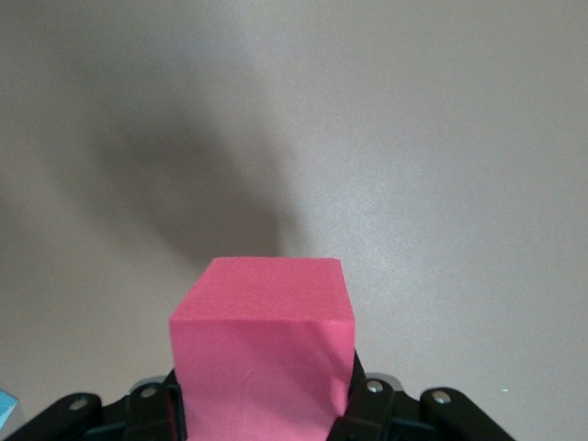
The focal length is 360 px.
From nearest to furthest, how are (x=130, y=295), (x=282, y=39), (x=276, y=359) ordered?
(x=276, y=359) → (x=282, y=39) → (x=130, y=295)

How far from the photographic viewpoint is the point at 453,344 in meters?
0.27

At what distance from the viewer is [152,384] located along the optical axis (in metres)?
0.12

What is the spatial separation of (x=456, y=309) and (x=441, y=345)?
0.100ft

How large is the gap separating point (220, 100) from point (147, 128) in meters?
0.05

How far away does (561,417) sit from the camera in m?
0.28

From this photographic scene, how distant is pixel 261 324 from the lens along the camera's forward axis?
0.11 m

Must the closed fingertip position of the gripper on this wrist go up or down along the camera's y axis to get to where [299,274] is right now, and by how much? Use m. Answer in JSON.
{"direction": "up", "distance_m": 0.038}

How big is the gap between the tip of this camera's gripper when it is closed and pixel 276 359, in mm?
54

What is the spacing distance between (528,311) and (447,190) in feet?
0.38

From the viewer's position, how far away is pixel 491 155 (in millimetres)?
248

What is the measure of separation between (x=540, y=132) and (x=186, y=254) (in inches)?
10.34

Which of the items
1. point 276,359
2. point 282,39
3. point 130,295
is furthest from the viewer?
point 130,295

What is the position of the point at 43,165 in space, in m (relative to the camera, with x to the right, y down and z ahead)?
(-0.170, -0.038, 0.237)

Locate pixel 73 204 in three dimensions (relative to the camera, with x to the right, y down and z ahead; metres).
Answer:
(-0.152, -0.012, 0.242)

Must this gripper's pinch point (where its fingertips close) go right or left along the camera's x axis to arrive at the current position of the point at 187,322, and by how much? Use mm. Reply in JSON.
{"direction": "left", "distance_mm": 23}

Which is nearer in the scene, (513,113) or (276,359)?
(276,359)

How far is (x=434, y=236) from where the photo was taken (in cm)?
25.5

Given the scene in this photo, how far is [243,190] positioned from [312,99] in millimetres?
77

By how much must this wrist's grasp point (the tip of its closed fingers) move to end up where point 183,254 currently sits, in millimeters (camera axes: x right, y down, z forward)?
(-69, -37, 86)

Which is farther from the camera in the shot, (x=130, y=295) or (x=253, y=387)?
(x=130, y=295)

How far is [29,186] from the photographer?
0.784ft

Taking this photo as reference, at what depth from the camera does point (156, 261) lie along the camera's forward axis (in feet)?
0.82

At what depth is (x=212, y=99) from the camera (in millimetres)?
235

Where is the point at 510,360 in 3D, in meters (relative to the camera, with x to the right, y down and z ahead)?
(0.165, 0.107, 0.272)

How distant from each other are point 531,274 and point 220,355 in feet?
0.82

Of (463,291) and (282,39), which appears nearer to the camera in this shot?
(282,39)
